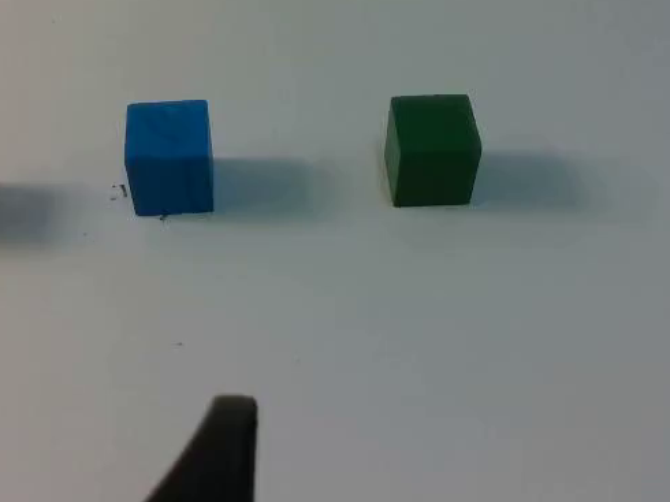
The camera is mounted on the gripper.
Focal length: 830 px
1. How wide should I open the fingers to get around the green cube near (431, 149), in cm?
Approximately 6.1 cm.
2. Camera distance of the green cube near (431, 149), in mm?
Approximately 488 mm.
